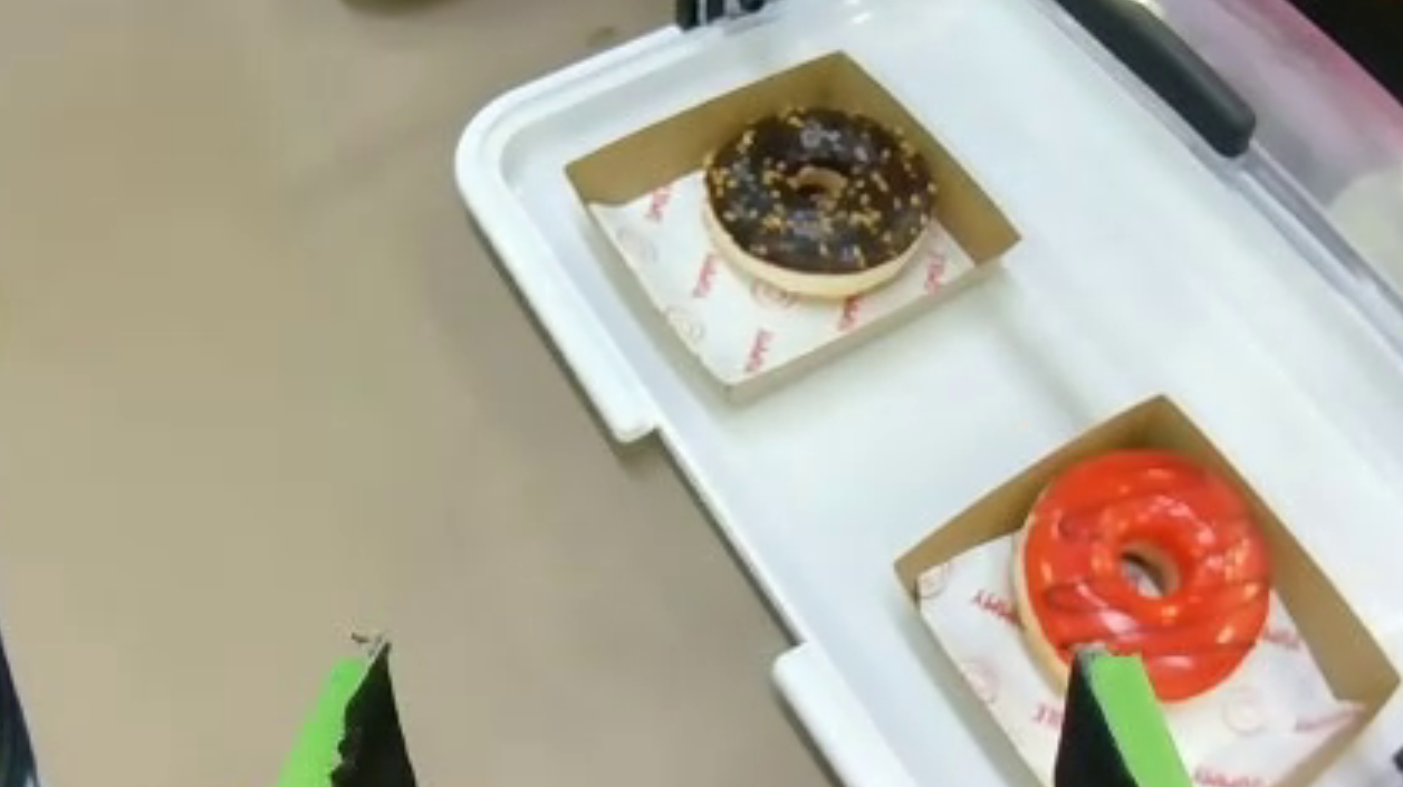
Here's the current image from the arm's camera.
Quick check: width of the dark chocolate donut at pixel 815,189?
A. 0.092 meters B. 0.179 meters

A

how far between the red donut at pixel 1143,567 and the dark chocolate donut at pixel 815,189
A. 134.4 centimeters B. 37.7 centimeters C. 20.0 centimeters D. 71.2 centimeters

C

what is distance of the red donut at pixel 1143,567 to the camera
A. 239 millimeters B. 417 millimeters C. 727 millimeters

B

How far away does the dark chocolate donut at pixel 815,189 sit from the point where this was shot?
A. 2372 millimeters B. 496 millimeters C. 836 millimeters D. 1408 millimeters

B

